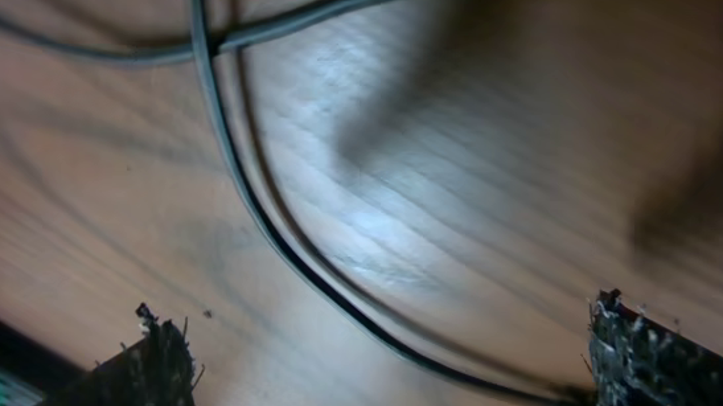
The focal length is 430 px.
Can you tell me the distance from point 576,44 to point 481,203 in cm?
4.5

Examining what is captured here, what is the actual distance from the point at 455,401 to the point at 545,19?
0.14m

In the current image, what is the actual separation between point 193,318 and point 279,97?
121 mm

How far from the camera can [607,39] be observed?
0.09 meters

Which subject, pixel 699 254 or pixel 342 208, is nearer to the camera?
pixel 699 254

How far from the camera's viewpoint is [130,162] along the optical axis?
154 mm

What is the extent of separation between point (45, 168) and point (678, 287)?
220mm

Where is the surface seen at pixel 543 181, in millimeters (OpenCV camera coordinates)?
(46, -5, 105)

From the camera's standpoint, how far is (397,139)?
113 mm

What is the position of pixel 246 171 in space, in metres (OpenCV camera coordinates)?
(-0.036, -0.010, 0.137)

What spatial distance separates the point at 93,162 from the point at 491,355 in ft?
0.52

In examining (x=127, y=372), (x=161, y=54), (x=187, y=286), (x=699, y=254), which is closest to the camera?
(x=127, y=372)

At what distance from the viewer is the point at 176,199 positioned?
15.6cm

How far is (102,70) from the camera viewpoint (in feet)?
0.45

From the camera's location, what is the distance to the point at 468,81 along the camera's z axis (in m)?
0.10

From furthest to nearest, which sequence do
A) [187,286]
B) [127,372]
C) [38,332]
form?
1. [38,332]
2. [187,286]
3. [127,372]

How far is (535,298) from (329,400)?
110 mm

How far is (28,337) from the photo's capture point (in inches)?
10.64

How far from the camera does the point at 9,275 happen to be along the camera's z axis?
0.23 metres

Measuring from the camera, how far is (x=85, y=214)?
0.591ft

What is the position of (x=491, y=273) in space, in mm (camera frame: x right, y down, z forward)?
(38, 21, 126)

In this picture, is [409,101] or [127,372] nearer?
[127,372]

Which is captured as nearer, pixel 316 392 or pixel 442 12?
pixel 442 12
